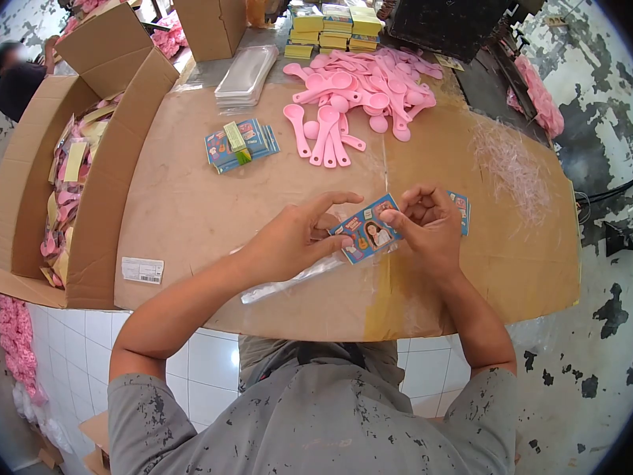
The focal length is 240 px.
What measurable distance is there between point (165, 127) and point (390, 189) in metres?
0.441

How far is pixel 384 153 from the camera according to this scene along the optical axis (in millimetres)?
393

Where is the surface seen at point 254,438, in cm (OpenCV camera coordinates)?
(-6.7, 23.2, 20.2)

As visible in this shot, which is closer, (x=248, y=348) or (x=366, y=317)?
(x=366, y=317)

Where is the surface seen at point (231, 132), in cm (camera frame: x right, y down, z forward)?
(-13.4, -16.8, 34.8)

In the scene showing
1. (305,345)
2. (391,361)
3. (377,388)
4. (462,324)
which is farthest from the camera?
(391,361)

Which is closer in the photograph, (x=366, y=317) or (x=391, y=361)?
(x=366, y=317)

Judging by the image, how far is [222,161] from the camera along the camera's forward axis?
0.356 metres

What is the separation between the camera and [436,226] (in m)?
0.272

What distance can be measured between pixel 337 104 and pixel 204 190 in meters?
0.267

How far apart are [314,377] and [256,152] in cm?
37.8

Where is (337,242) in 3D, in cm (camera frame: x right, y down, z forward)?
(2.6, 0.6, 29.8)

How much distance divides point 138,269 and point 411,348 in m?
1.279

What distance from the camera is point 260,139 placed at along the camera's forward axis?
363mm

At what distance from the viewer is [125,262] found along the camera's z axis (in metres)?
0.323

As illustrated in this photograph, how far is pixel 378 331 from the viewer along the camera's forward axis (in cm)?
34.0

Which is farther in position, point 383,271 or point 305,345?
point 305,345

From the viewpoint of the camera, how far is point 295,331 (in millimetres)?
333

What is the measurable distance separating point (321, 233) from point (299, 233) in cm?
5.6

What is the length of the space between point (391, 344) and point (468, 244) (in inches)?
11.68

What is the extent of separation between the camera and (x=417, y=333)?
348 mm

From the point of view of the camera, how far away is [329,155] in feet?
1.248

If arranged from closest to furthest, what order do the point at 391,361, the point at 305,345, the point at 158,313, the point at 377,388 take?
the point at 158,313, the point at 377,388, the point at 305,345, the point at 391,361
